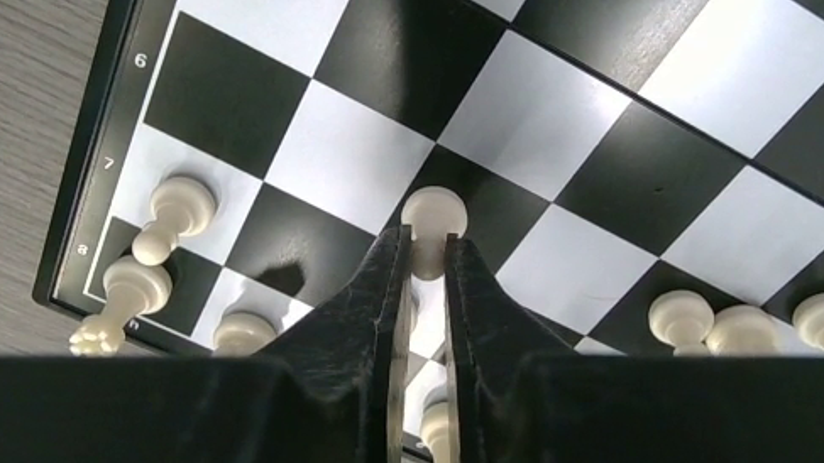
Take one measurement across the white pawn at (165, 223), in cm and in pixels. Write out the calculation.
True size ≈ 2.4 cm
Opposite edges: (134, 255), (203, 186)
Size in the image = √((203 - 134)² + (255 - 186)²) = 98 px
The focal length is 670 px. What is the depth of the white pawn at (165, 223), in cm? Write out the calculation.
Distance from the camera = focal length · true size / size in the image = 670 · 2.4 / 98 = 16.4 cm
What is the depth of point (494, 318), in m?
0.10
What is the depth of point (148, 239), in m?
0.15
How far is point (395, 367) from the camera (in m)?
0.10
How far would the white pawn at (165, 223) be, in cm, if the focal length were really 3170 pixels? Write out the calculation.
Distance from the camera = focal length · true size / size in the image = 3170 · 2.4 / 98 = 77.6 cm
